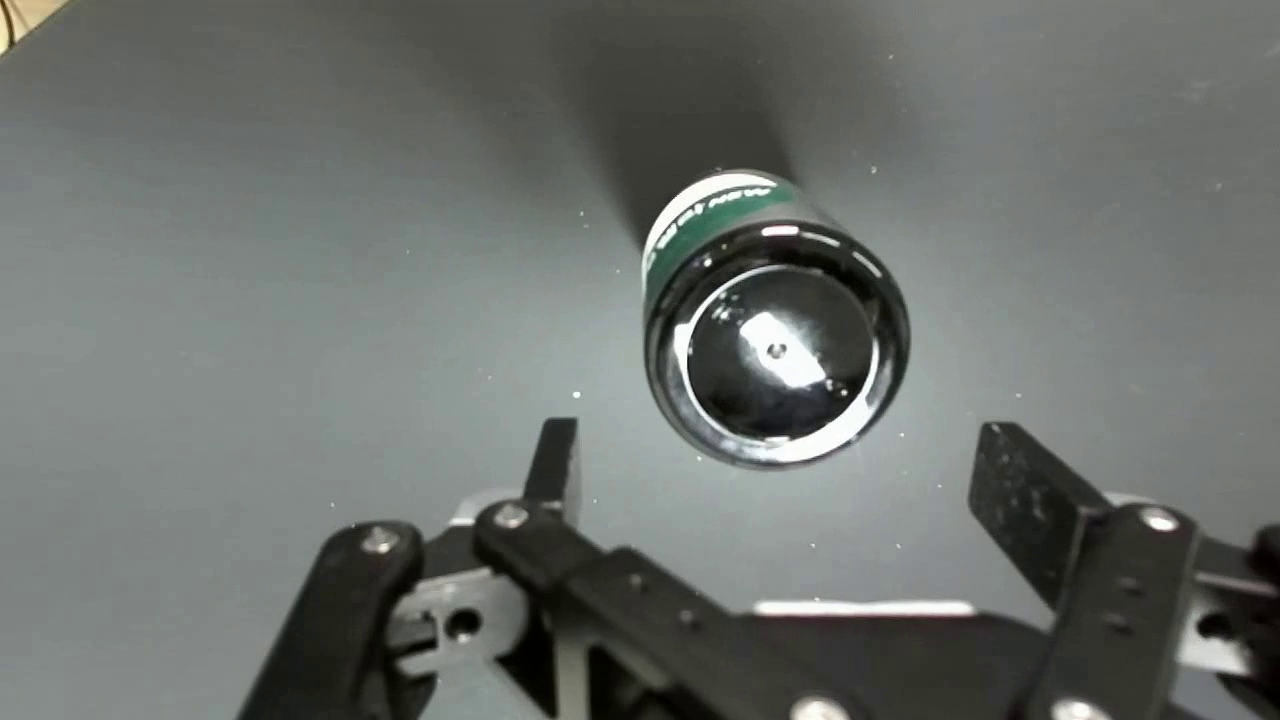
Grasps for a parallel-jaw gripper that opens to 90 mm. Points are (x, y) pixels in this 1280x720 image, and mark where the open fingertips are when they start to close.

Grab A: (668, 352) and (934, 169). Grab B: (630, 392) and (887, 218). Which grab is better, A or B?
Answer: B

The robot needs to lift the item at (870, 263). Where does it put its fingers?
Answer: [[620, 386], [910, 245]]

